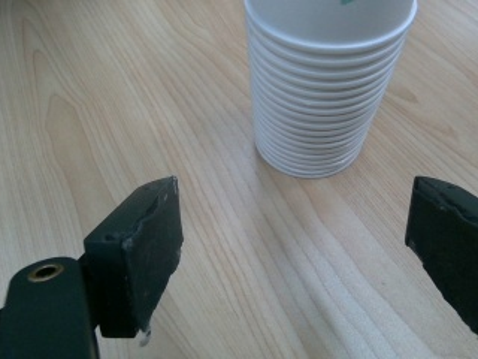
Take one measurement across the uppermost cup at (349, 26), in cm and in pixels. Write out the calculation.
Actual size ≈ 5.8 cm
Endpoints: (260, 26), (408, 26)
Size in pixels = 408 − 260 = 148 px
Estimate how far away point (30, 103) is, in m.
0.24
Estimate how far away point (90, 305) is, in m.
0.06
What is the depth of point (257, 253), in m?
0.18
